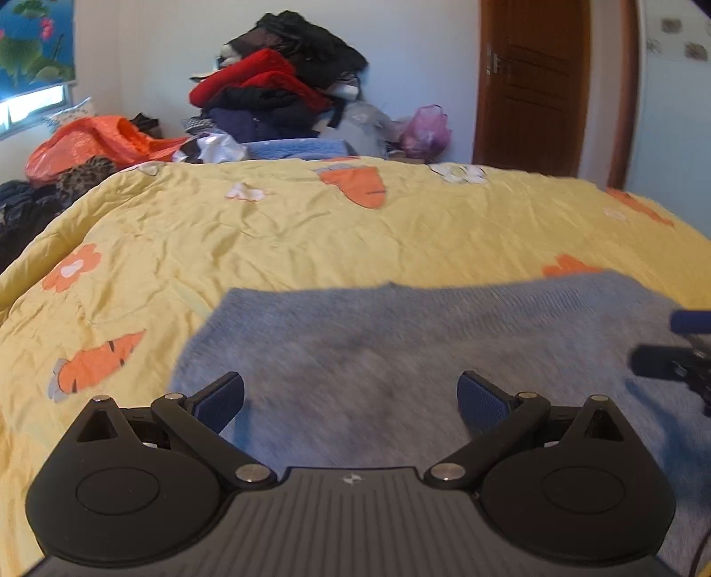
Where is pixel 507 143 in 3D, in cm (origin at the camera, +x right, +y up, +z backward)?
(107.9, 105.1, -194.5)

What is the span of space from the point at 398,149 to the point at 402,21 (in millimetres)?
918

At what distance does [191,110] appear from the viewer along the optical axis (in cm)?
193.7

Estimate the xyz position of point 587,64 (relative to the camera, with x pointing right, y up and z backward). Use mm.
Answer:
(1714, 1679, -1494)

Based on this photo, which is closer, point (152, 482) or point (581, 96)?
point (152, 482)

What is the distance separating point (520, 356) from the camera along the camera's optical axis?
0.20 metres

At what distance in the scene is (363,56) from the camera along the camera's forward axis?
1.72 meters

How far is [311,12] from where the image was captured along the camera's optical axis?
153.3 cm

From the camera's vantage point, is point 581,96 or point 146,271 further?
point 581,96

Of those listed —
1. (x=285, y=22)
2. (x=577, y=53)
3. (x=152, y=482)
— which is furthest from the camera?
(x=577, y=53)

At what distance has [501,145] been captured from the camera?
1958 mm

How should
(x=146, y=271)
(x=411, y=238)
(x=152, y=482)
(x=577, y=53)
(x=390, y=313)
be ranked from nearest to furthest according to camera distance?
(x=152, y=482) < (x=390, y=313) < (x=146, y=271) < (x=411, y=238) < (x=577, y=53)

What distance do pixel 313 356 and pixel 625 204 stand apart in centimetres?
66.5

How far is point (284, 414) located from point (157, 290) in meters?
0.18

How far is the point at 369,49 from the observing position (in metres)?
1.70

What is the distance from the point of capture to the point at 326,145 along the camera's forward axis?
2.322 ft

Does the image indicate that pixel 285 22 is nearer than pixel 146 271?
No

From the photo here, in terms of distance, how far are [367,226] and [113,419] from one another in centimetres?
31.6

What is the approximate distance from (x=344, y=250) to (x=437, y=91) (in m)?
2.08

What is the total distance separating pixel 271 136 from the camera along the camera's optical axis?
4.376ft

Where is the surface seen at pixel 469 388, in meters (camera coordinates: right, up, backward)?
(0.047, -0.037, -0.124)

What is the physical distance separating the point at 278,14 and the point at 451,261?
1978mm

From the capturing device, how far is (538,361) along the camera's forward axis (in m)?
0.19
